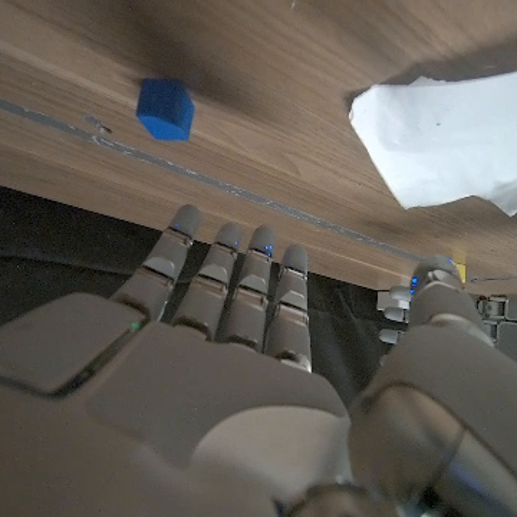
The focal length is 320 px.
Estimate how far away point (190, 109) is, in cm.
21.8
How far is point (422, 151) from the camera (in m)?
0.228
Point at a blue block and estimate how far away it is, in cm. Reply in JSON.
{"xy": [167, 106], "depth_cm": 19.8}
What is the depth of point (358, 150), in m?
0.246
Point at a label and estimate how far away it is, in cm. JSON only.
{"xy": [457, 135], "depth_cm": 20.4}
